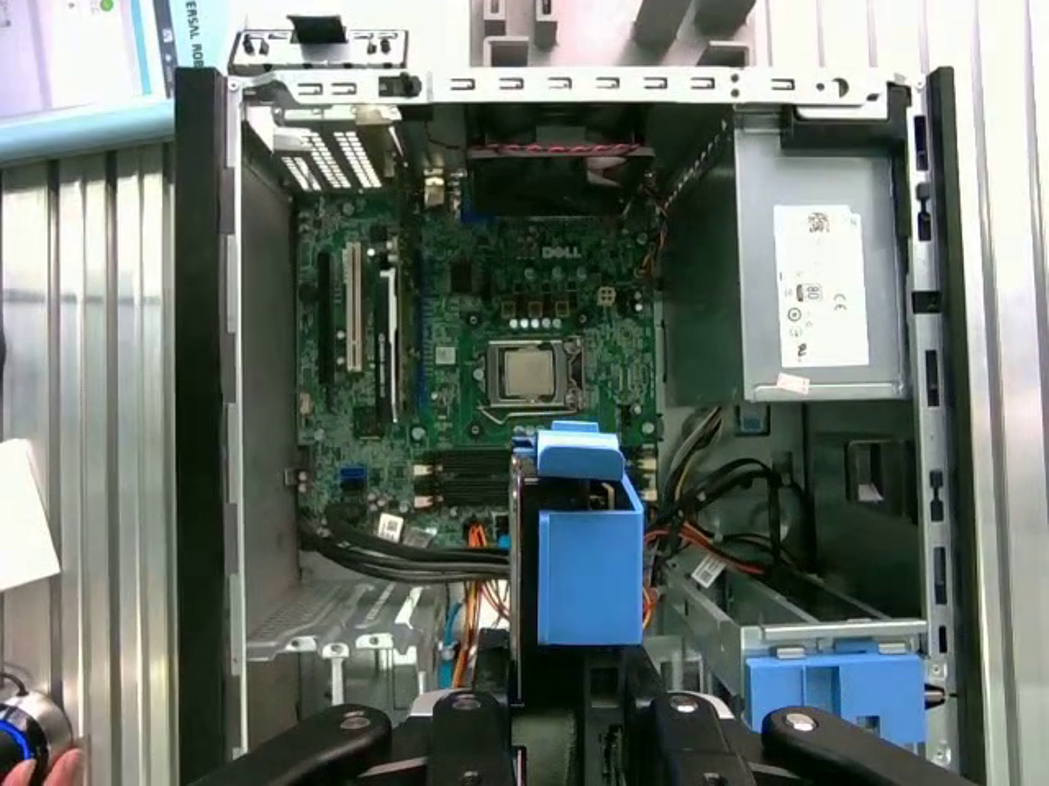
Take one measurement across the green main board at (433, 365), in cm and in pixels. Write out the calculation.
Actual size ≈ 24.3 cm
Opposite edges: (297, 367), (654, 362)
Size in the image = √((654 - 297)² + (367 - 362)²) = 357 px
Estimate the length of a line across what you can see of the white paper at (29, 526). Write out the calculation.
Actual size ≈ 9.3 cm
Opposite edges: (29, 446), (29, 582)
Size in the image = 582 - 446 = 136 px
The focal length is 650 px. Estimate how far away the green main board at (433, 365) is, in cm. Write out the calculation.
Distance = focal length × actual size / size in the image = 650 × 24.3 / 357 = 44.2 cm
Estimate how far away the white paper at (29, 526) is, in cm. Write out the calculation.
Distance = focal length × actual size / size in the image = 650 × 9.3 / 136 = 44.4 cm
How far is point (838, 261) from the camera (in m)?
0.310
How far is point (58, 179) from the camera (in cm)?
45.3
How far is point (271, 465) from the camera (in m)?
0.398
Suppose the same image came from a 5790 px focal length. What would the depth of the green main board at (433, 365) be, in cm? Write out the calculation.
Distance = focal length × actual size / size in the image = 5790 × 24.3 / 357 = 394.1 cm
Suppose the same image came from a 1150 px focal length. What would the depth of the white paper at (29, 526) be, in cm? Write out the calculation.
Distance = focal length × actual size / size in the image = 1150 × 9.3 / 136 = 78.6 cm
